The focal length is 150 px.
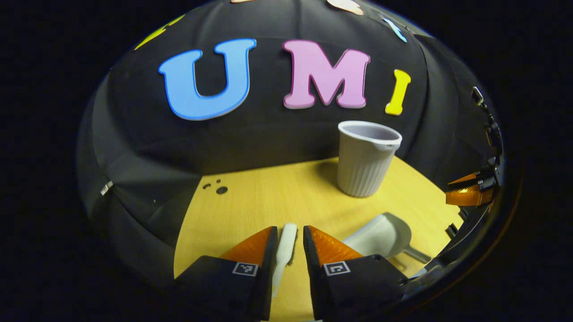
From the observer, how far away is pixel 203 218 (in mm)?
401

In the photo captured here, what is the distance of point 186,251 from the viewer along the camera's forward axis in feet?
0.90

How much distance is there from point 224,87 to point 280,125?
0.827ft

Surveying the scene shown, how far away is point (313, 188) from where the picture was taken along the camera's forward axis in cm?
52.5

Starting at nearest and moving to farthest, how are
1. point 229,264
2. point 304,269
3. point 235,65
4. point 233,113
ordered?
point 229,264, point 304,269, point 235,65, point 233,113

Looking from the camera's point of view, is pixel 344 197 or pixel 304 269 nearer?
pixel 304 269

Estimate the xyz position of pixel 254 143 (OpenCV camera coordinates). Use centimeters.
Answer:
(-12.3, -8.5, 53.3)

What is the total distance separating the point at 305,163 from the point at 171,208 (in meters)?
0.70

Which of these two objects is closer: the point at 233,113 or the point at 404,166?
the point at 233,113

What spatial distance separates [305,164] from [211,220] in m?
0.49

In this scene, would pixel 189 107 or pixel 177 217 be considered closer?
pixel 189 107

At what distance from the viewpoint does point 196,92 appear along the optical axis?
1.106ft

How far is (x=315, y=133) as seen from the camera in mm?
553

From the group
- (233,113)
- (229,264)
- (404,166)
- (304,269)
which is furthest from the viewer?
(404,166)

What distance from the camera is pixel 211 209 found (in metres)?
0.44

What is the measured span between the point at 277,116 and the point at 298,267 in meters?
0.53

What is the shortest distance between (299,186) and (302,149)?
0.578 ft

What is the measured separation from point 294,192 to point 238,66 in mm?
525

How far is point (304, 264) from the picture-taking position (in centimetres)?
26.8

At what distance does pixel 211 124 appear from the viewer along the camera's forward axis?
433mm

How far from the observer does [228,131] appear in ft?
1.55

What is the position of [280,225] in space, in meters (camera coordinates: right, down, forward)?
(-0.017, 0.209, 0.387)

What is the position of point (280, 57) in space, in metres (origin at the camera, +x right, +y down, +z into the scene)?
(-0.017, -0.381, 0.335)
